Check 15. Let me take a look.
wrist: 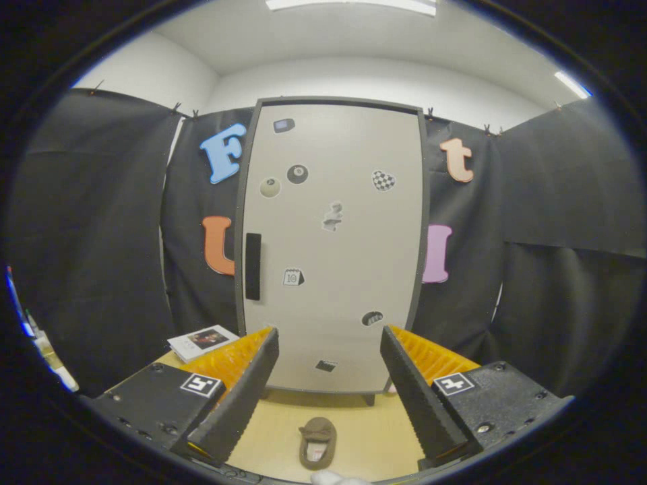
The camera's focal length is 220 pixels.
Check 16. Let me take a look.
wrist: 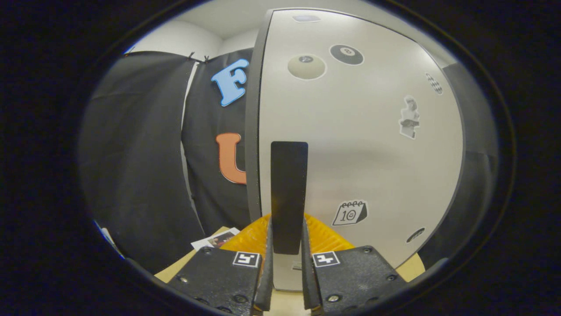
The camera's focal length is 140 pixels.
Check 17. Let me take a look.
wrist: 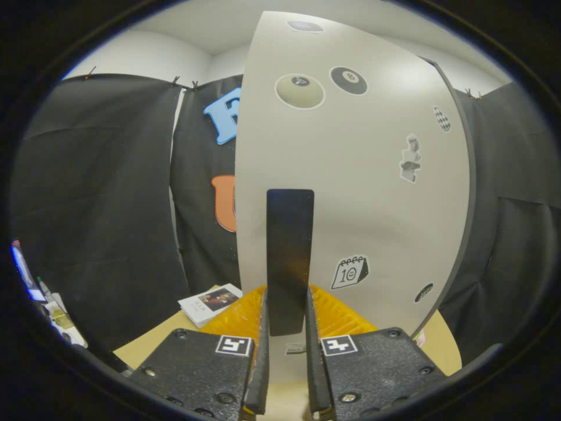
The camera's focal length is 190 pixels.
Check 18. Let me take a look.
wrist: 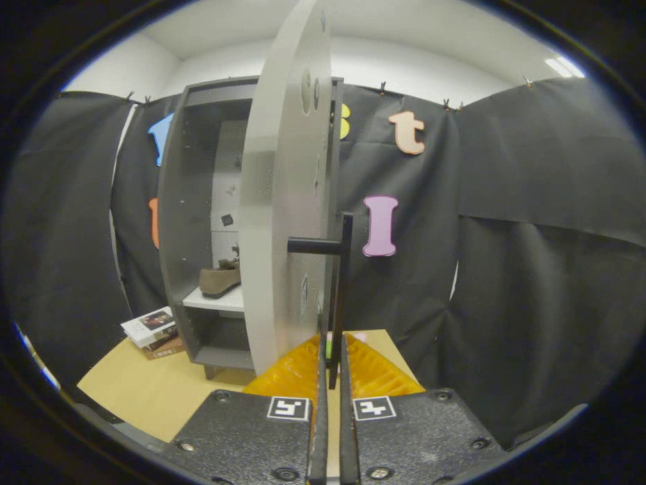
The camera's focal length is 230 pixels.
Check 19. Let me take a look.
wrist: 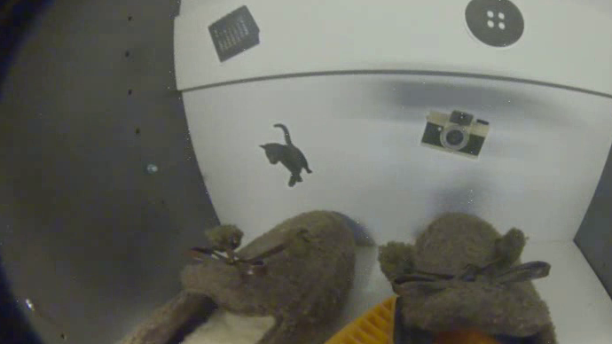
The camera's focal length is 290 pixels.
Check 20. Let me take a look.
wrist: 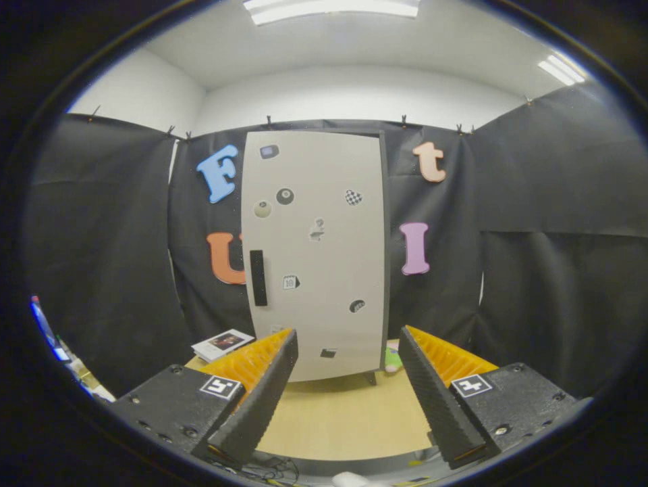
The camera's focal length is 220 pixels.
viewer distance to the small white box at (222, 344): 778 mm
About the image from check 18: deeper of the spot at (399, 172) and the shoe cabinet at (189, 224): the spot at (399, 172)
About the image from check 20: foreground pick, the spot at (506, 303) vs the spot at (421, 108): the spot at (506, 303)
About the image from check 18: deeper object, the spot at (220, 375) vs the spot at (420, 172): the spot at (420, 172)
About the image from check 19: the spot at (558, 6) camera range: 109 mm
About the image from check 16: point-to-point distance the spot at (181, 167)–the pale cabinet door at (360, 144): 1085 mm
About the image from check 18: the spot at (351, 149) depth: 998 mm
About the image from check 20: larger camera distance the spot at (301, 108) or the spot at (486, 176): the spot at (301, 108)
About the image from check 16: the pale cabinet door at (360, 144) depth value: 143 mm
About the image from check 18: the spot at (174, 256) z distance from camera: 474 mm
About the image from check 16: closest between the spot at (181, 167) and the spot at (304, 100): the spot at (304, 100)
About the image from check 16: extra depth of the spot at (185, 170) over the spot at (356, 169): 747 mm
